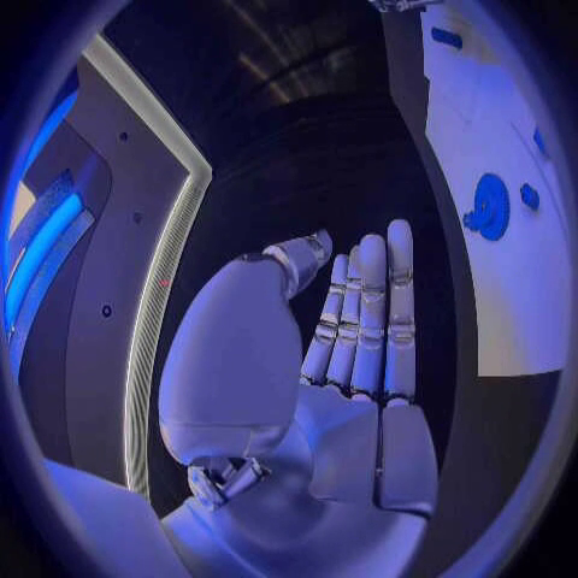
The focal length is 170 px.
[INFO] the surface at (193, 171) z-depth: 1.6 m
